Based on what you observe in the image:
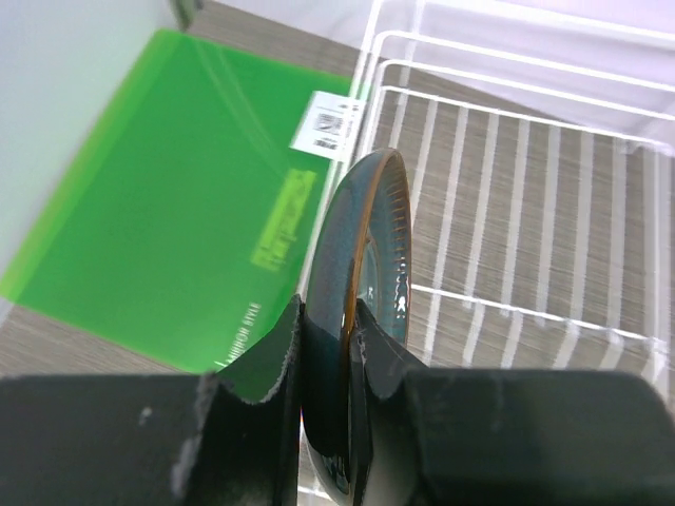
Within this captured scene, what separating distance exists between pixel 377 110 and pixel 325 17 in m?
0.110

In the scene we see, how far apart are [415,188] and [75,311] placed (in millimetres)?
324

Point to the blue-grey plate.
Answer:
(364, 242)

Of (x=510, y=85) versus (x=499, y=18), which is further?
(x=510, y=85)

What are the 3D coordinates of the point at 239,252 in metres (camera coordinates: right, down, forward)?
(-0.088, -0.003, 0.371)

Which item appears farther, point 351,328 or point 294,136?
point 294,136

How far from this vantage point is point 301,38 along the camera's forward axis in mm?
440

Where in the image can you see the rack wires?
(520,114)

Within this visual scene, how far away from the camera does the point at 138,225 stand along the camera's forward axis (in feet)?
1.243

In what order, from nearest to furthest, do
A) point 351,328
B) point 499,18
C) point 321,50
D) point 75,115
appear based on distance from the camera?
point 351,328, point 499,18, point 75,115, point 321,50

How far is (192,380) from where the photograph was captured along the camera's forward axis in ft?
0.113

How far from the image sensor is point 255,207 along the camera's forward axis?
15.05 inches

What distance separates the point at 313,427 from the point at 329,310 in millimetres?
30

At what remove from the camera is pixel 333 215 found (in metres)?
0.120

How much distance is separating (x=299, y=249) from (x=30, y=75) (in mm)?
256

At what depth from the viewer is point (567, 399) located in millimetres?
34

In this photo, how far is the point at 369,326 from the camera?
112 millimetres

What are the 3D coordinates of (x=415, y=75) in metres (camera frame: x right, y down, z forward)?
(0.079, -0.186, 0.425)

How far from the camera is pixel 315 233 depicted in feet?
1.223
